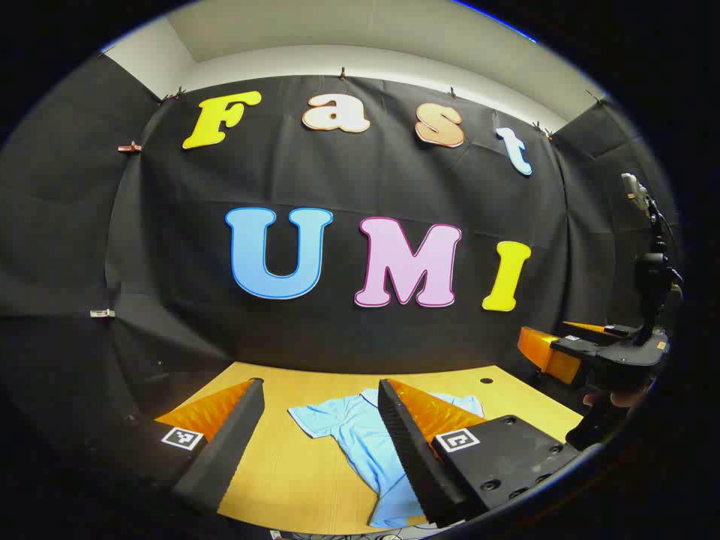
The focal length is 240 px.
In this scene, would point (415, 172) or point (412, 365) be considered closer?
point (415, 172)

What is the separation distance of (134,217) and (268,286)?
607 mm

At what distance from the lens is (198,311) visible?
0.670 meters

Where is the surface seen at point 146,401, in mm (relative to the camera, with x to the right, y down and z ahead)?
(-677, 496, 431)

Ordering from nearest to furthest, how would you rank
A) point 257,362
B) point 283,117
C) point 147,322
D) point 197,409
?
1. point 197,409
2. point 147,322
3. point 283,117
4. point 257,362

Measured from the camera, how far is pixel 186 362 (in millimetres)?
652

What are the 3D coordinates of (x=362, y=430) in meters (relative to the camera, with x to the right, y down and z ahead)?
(0.022, 0.438, 0.468)

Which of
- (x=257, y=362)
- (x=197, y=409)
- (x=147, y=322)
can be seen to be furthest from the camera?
(x=257, y=362)

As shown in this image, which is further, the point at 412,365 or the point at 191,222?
the point at 412,365

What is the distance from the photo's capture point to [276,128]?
0.666 meters

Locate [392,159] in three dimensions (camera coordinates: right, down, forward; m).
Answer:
(0.121, -0.424, 0.743)

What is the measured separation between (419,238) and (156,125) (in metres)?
1.204

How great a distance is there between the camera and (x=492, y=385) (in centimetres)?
70.9

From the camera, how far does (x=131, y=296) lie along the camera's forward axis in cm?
53.5

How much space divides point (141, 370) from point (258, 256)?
62.5 cm

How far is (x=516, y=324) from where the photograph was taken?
853mm

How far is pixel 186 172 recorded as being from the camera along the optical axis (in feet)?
2.007

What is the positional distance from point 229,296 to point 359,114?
857 mm

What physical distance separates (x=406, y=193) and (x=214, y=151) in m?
0.677

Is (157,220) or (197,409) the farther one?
(157,220)

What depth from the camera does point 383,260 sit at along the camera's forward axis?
0.748 m

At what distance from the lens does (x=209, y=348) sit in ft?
2.357

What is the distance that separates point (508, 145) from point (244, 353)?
4.789 feet
